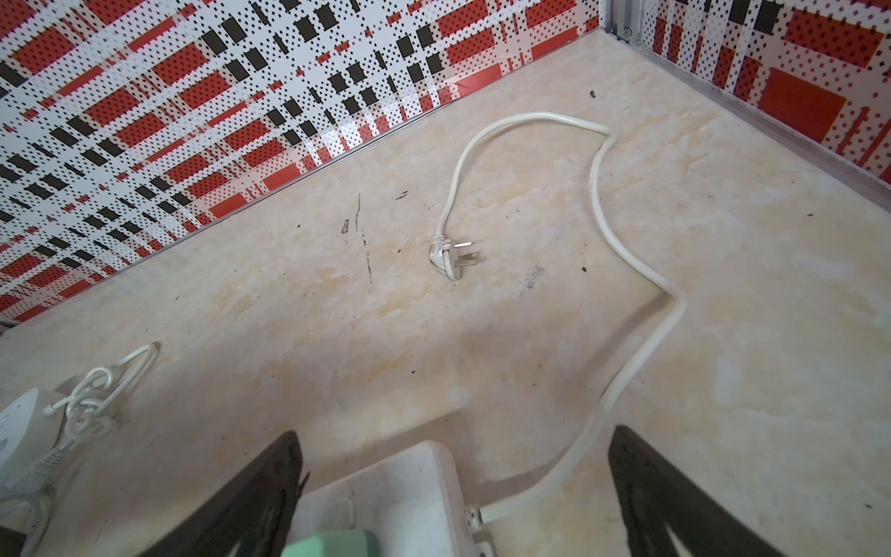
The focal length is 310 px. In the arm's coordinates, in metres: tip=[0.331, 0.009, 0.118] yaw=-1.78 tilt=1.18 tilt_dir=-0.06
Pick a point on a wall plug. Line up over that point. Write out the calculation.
Wall plug: pixel (452, 262)
Spot straight below the gripper: (516, 496)
Offset right in the image ≈ -0.027 m
Offset up in the image ≈ 0.146 m
Image right, in the arm's axes = (cos(yaw), sin(yaw)) = (cos(-1.78), sin(-1.78)) = (-0.208, -0.978)
Image up, in the arm's axes = (-sin(yaw), cos(yaw)) = (0.978, -0.208)
Move = offset right × image right + offset up × image up = -0.027 × (-0.208, -0.978) + 0.146 × (0.978, -0.208) = (0.148, -0.004) m
New position = tip + move = (0.331, 0.009) + (0.148, -0.004) = (0.479, 0.005) m
Distance to move = √(0.148² + (-0.004)²) = 0.148 m
Lined up to begin with (within 0.02 m)? 0.148 ≥ 0.02, so no
